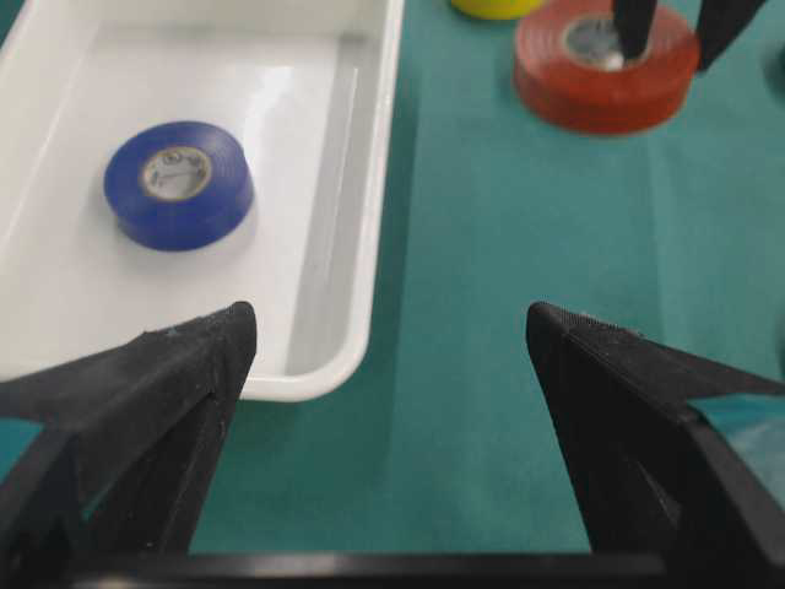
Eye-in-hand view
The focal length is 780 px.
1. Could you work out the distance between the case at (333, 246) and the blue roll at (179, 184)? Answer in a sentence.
It's about 9.0 centimetres.
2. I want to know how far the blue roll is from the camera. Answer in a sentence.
I'd estimate 41.9 centimetres.
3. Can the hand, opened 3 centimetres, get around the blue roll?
No
